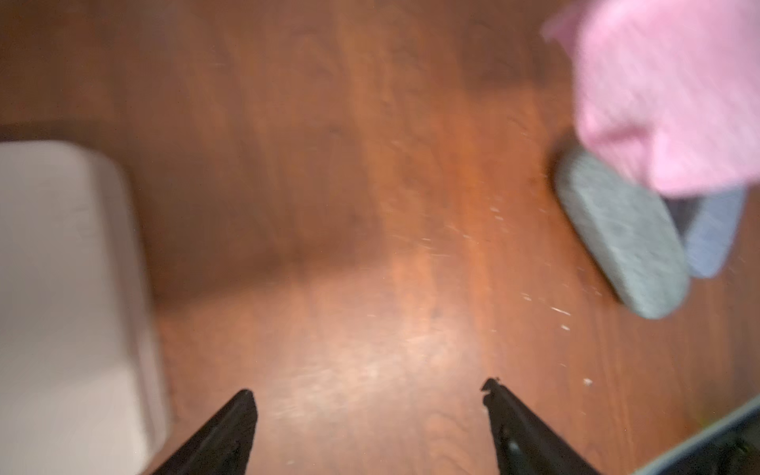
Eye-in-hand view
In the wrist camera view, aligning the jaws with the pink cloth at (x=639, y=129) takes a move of 0.098 m to the right and 0.078 m up.
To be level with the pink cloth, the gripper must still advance 0.043 m.
